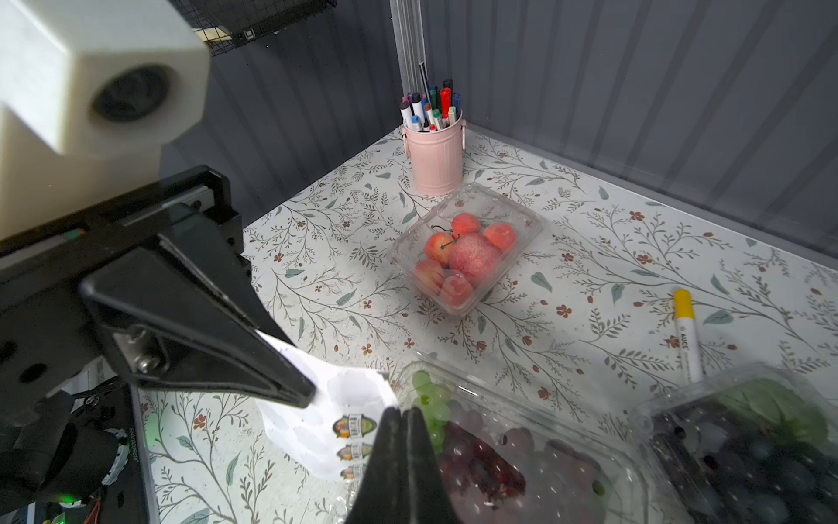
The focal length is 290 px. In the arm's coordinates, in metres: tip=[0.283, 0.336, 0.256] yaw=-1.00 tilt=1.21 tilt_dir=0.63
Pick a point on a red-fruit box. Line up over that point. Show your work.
Red-fruit box: pixel (458, 249)
Where the gripper would land: (408, 424)
Error right in the image ≈ 0.036 m
Error up in the image ≈ 0.235 m
Image right, in the arm's axes = (cos(yaw), sin(yaw)) = (cos(-1.00), sin(-1.00)) = (0.540, -0.841)
Image up, in the arm's axes = (-sin(yaw), cos(yaw)) = (0.841, 0.540)
Move = error right × image right + error up × image up = 0.036 × (0.540, -0.841) + 0.235 × (0.841, 0.540) = (0.217, 0.097) m
Goal = tip + move = (0.283, 0.336) + (0.217, 0.097) = (0.500, 0.433) m
Length of the move = √(0.217² + 0.097²) = 0.238 m
Lined up before moving (within 0.02 m)? 0.238 ≥ 0.02, so no
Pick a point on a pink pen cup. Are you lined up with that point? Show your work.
Pink pen cup: pixel (434, 149)
Where the gripper would land: (408, 424)
Error right in the image ≈ 0.018 m
Error up in the image ≈ 0.404 m
Image right, in the arm's axes = (cos(yaw), sin(yaw)) = (cos(-1.00), sin(-1.00)) = (0.540, -0.841)
Image up, in the arm's axes = (-sin(yaw), cos(yaw)) = (0.841, 0.540)
Move = error right × image right + error up × image up = 0.018 × (0.540, -0.841) + 0.404 × (0.841, 0.540) = (0.349, 0.203) m
Goal = tip + move = (0.283, 0.336) + (0.349, 0.203) = (0.632, 0.539) m
Length of the move = √(0.349² + 0.203²) = 0.404 m
Lined up (within 0.02 m)? 0.404 ≥ 0.02, so no
